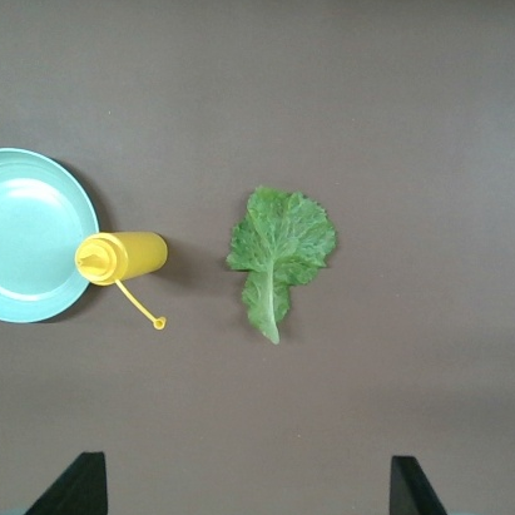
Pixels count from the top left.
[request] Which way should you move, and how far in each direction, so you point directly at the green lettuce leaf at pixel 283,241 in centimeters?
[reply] 1.3 centimeters to the right and 7.0 centimeters up
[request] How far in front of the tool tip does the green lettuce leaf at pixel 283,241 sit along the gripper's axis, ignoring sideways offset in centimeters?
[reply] approximately 39.3 centimeters
